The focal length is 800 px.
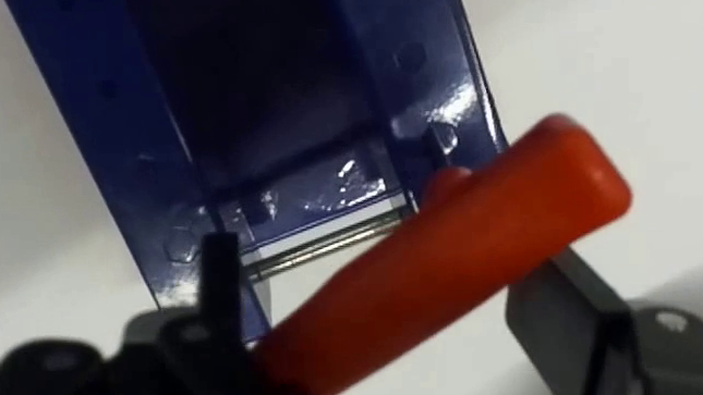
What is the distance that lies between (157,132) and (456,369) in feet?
0.44

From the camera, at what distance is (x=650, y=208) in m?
0.29

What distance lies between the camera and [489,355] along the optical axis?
0.28 m

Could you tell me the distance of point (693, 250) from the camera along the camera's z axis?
29.3 centimetres

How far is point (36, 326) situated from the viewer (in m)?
0.28

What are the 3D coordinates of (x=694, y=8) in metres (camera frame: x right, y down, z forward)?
(0.112, -0.062, 0.284)

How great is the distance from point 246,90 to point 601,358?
0.16 meters

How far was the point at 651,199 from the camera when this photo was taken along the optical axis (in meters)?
0.29

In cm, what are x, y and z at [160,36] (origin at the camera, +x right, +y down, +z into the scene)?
(-6.0, -5.1, 25.2)

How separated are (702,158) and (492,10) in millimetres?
88

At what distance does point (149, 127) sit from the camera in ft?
0.71

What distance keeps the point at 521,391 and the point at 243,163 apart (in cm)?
12.6

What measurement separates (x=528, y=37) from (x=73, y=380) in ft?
0.72

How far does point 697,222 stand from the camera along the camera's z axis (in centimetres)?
29.2

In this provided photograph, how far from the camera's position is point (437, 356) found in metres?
0.28

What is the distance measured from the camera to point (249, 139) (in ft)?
0.85

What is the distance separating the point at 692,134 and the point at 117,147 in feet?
0.63

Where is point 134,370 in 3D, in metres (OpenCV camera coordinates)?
(-0.032, 0.025, 0.113)
